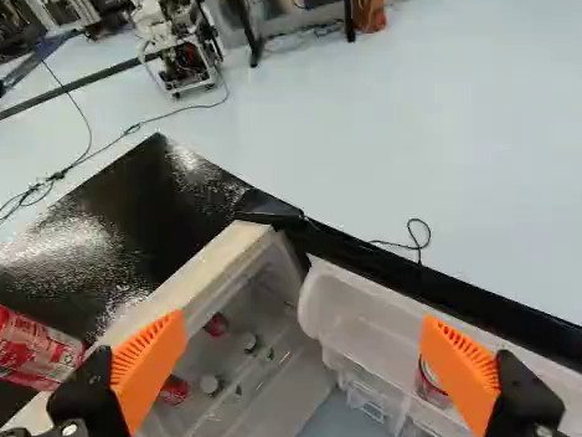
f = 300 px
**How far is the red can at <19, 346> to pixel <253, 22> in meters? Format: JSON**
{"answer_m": 3.622}

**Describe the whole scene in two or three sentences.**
A small fridge with a shiny black top stands open on a pale floor, with bottles and red cans inside and a can in its door rack. Two orange gripper fingers reach in from the bottom of the view, and another red can lies at the left edge. Cables and some wheeled equipment are on the floor in the background.

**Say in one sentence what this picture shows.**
It shows a gripper with orange fingers above an open mini fridge holding drinks, in a room with a pale floor.

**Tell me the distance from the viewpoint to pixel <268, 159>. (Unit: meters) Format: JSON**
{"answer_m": 1.911}

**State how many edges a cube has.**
A cube has 12 edges.

